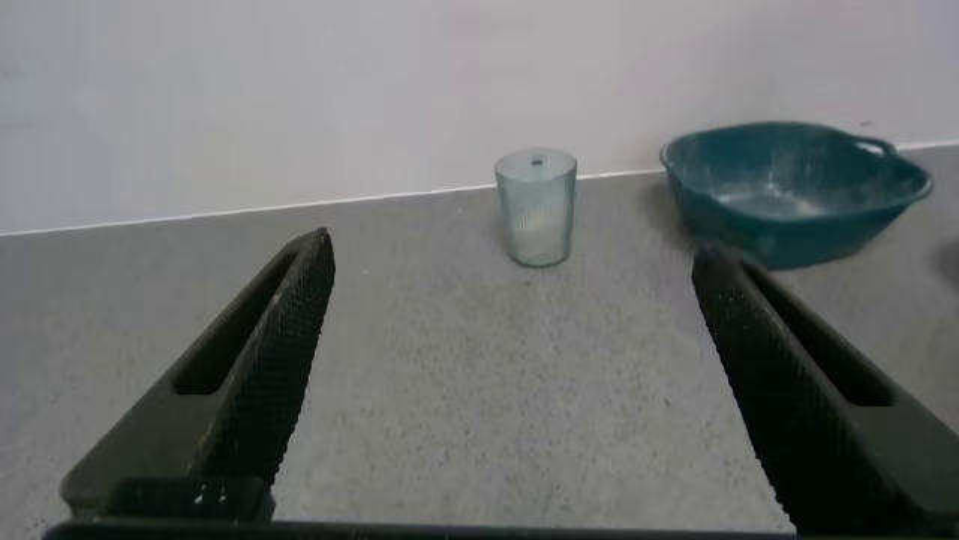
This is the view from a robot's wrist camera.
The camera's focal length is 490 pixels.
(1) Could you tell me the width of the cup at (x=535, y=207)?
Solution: Approx. 7.4 centimetres
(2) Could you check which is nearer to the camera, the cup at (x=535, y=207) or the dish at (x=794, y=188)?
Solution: The cup
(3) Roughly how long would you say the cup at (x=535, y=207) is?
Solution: Approx. 13.1 centimetres
